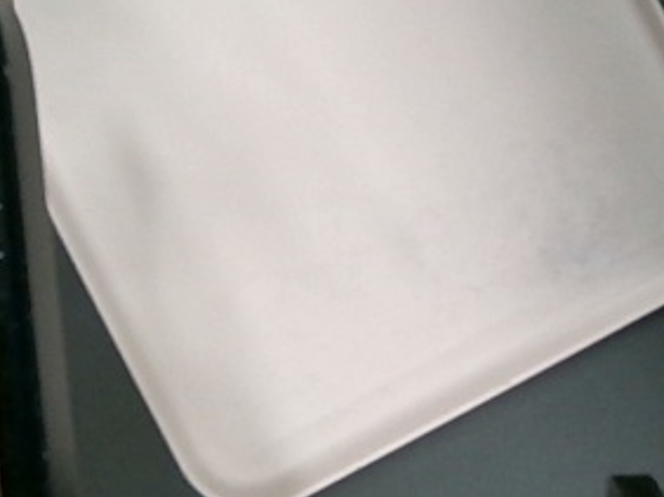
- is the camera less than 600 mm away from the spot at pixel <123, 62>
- Yes
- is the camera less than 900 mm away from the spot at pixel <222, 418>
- Yes
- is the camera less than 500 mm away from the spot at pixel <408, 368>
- Yes
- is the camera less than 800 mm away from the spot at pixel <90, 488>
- Yes
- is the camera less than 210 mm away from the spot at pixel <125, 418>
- No
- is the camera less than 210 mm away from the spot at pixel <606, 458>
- No
